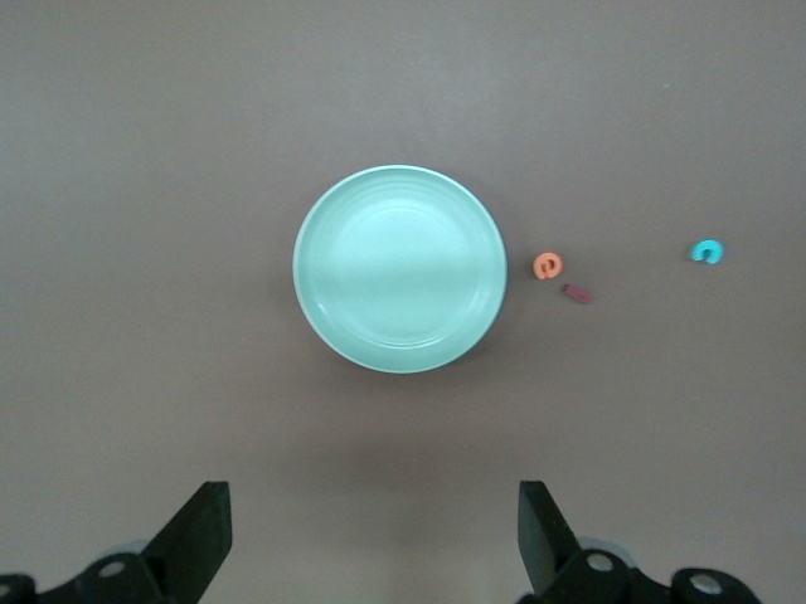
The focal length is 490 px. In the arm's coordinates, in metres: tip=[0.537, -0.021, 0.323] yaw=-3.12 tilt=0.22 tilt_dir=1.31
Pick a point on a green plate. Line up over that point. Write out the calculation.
Green plate: at (401, 269)
Spot straight below the gripper: (415, 273)
Error right in the picture: about -0.014 m
Error up in the picture: about 0.004 m
Picture right, in the arm's axes = (cos(yaw), sin(yaw)) = (cos(-3.12), sin(-3.12)) = (-1.000, -0.022)
Picture up, in the arm's axes = (-sin(yaw), cos(yaw)) = (0.022, -1.000)
Move = error right * picture right + error up * picture up = -0.014 * (-1.000, -0.022) + 0.004 * (0.022, -1.000) = (0.014, -0.004) m
New position = tip + move = (0.537, -0.021) + (0.014, -0.004) = (0.551, -0.025) m
Length of the move = sqrt(0.014^2 + (-0.004)^2) = 0.015 m
Lined up already (within 0.02 m)? 0.015 < 0.02, so yes
